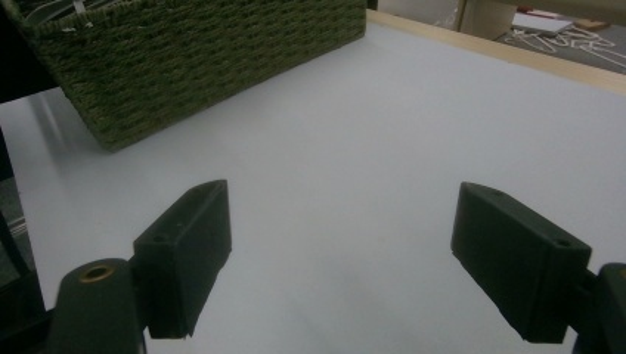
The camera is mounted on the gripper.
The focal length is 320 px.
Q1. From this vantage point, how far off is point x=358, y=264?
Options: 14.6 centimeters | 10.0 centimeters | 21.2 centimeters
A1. 21.2 centimeters

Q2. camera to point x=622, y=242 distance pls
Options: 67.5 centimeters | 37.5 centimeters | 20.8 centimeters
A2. 20.8 centimeters

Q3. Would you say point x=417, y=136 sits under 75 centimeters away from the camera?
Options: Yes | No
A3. Yes

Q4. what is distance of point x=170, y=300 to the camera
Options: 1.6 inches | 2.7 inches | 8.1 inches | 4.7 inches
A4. 2.7 inches

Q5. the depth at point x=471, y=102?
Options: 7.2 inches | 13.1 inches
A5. 13.1 inches

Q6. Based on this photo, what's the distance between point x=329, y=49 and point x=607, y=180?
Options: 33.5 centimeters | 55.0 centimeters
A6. 33.5 centimeters

